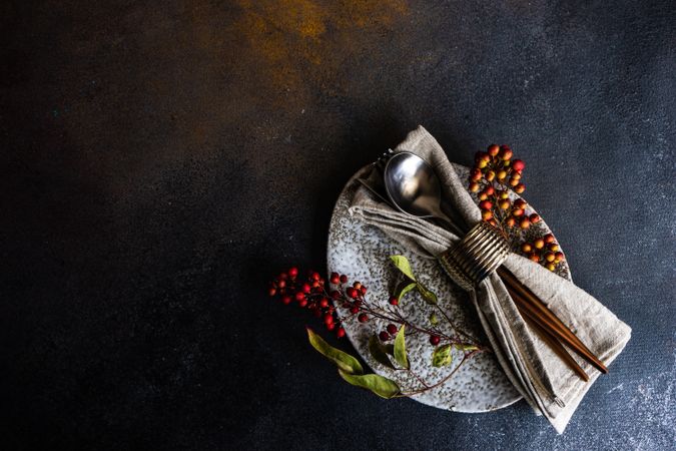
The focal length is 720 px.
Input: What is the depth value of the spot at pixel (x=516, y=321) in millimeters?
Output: 568 mm
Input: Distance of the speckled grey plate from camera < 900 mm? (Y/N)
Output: Y
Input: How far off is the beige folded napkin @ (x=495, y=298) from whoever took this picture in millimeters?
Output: 568 mm
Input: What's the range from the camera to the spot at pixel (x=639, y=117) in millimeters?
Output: 661 mm
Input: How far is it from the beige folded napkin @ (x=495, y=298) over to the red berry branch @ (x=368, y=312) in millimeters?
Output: 103 mm
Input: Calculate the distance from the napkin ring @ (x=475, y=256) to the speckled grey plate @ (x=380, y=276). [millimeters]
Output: 85 mm
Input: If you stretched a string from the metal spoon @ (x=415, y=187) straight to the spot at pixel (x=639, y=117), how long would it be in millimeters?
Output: 233 mm
